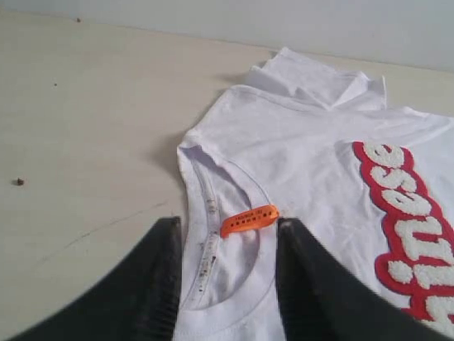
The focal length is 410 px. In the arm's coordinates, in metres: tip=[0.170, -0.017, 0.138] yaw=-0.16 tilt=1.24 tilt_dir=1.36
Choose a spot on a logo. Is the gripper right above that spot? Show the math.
Logo: pixel (423, 231)
Going straight down, the gripper lands: below the image
Error right in the image: about 0.201 m
Error up in the image: about 0.160 m
Image right, in the arm's axes = (cos(yaw), sin(yaw)) = (cos(-0.16), sin(-0.16)) = (0.987, -0.159)
Image up, in the arm's axes = (-sin(yaw), cos(yaw)) = (0.159, 0.987)
Move = error right * image right + error up * image up = 0.201 * (0.987, -0.159) + 0.160 * (0.159, 0.987) = (0.224, 0.126) m
New position = tip + move = (0.170, -0.017) + (0.224, 0.126) = (0.394, 0.109) m
Length of the move = sqrt(0.224^2 + 0.126^2) = 0.257 m
Lined up (within 0.02 m)? 0.257 >= 0.02, so no
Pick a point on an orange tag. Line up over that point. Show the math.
Orange tag: pixel (250, 220)
Going straight down, the gripper lands: below the image
Error right in the image: about 0.040 m
Error up in the image: about 0.144 m
Image right, in the arm's axes = (cos(yaw), sin(yaw)) = (cos(-0.16), sin(-0.16)) = (0.987, -0.159)
Image up, in the arm's axes = (-sin(yaw), cos(yaw)) = (0.159, 0.987)
Move = error right * image right + error up * image up = 0.040 * (0.987, -0.159) + 0.144 * (0.159, 0.987) = (0.062, 0.136) m
New position = tip + move = (0.170, -0.017) + (0.062, 0.136) = (0.232, 0.119) m
Length of the move = sqrt(0.062^2 + 0.136^2) = 0.149 m
Already lined up (within 0.02 m)? 0.149 >= 0.02, so no
